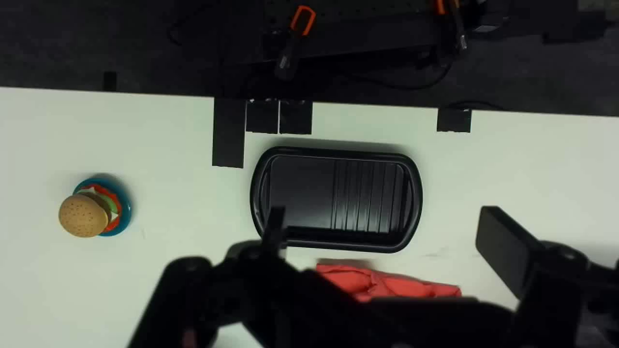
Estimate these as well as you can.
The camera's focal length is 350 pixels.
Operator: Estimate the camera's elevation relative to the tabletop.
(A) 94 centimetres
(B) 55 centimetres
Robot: (B)
